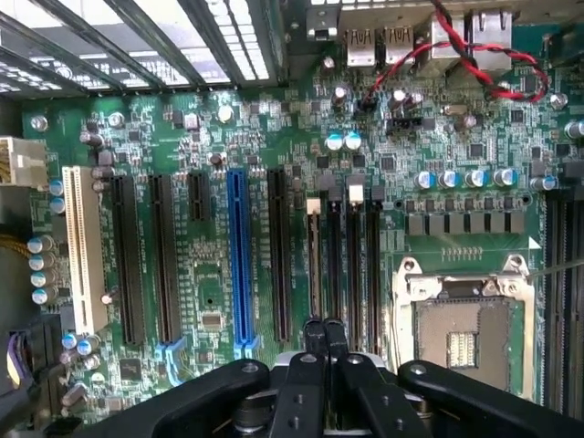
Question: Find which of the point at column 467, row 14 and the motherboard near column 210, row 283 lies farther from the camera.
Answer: motherboard near column 210, row 283

